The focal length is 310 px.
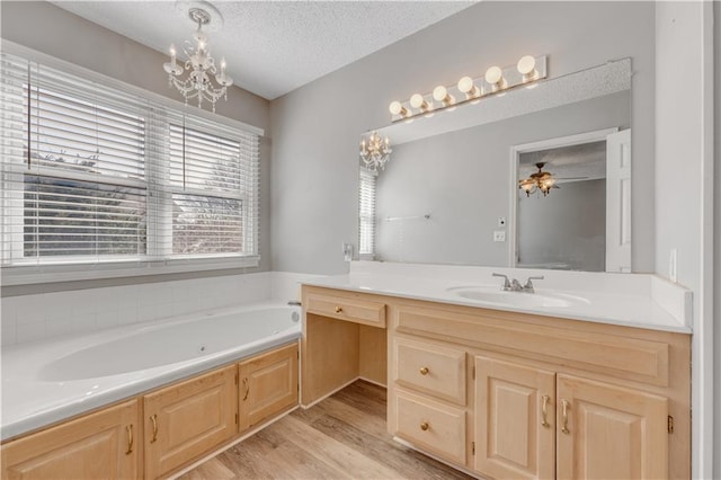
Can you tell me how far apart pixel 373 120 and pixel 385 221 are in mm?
784

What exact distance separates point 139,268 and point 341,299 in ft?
4.87

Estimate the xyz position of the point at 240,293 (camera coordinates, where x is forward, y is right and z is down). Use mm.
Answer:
(2811, -1091, 487)

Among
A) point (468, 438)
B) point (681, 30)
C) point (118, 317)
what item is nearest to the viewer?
point (681, 30)

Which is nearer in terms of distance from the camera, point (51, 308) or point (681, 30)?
point (681, 30)

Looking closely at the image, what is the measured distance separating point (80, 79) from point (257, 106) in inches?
51.6

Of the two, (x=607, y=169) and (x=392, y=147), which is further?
(x=392, y=147)

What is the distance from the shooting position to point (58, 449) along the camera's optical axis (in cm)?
112

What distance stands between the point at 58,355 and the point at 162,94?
182 cm

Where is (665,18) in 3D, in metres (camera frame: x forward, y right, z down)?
(1.25, 1.23, -0.89)

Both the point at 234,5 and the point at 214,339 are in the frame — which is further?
the point at 214,339

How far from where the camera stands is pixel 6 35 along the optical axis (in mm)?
1661

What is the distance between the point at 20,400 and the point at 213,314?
1280 mm

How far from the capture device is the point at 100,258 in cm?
200

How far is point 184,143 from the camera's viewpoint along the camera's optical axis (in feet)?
7.97

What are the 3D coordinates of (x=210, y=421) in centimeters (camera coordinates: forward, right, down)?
(161, -78, 95)

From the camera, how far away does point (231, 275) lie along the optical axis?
2764 mm

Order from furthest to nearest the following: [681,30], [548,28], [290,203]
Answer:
[290,203] > [548,28] > [681,30]

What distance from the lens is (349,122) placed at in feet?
8.18

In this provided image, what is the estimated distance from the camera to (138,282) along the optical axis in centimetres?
219

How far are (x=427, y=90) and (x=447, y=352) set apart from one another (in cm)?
168

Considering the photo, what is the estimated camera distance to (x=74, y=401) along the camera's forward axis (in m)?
1.17

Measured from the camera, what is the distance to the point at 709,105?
811 mm
